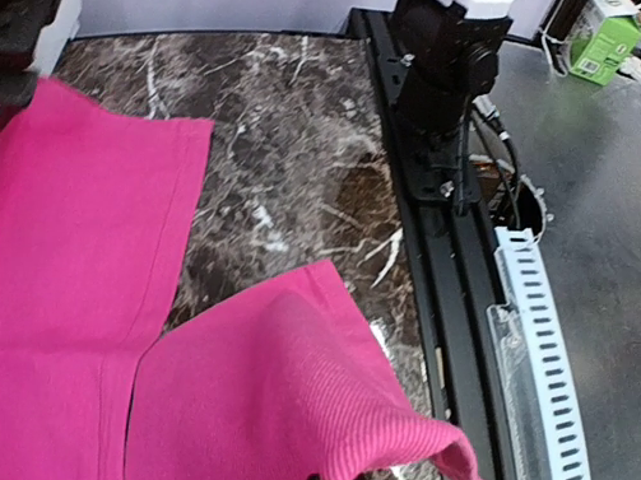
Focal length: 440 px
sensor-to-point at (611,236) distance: 0.382 meters.
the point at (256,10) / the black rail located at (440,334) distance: 0.453 meters.
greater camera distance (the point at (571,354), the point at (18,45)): The point at (571,354).
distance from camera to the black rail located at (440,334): 0.306 meters.
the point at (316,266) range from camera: 0.311 meters.
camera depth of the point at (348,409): 0.094 meters.
